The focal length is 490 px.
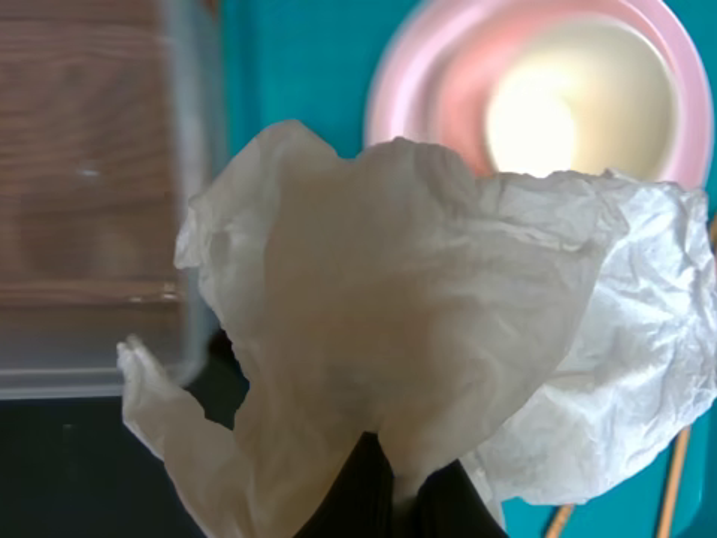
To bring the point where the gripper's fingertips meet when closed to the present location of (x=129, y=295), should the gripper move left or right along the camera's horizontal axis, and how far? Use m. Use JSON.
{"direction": "left", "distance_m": 0.145}

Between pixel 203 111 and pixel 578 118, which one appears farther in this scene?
pixel 203 111

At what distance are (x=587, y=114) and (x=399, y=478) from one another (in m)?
0.253

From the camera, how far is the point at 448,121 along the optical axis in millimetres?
265

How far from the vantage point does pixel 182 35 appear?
0.906 feet

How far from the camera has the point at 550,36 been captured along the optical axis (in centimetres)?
25.1

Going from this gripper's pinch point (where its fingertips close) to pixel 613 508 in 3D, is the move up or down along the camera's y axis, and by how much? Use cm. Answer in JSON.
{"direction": "down", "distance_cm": 12.9}

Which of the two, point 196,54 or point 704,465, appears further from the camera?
point 704,465

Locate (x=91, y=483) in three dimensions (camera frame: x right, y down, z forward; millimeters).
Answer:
(-172, 140, 331)

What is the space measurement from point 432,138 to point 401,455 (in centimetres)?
21.8

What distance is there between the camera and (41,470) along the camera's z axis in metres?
0.331

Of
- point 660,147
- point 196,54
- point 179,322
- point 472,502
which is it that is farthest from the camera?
point 179,322

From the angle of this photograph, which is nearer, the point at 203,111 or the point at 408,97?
the point at 408,97

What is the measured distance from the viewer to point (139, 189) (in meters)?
0.293

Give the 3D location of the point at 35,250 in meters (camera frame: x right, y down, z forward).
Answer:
(-0.190, -0.011, 0.304)

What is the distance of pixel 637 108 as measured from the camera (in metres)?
0.252

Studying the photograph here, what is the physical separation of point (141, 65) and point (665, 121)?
0.954 ft

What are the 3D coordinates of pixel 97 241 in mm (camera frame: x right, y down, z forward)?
(-152, -16, 300)

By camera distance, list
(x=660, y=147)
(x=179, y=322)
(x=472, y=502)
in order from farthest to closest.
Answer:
(x=179, y=322), (x=660, y=147), (x=472, y=502)

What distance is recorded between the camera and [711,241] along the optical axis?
27.4cm

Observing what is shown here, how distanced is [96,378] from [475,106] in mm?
229

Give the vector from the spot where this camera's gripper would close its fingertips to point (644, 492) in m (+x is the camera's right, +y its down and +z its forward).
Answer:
(0.184, 0.117, 0.212)

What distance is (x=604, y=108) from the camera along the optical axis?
25.9cm

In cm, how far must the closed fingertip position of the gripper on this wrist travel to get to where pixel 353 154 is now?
21.0

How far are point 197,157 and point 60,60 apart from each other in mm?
90

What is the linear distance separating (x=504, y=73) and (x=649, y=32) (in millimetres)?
76

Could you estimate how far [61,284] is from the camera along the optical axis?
0.307 metres
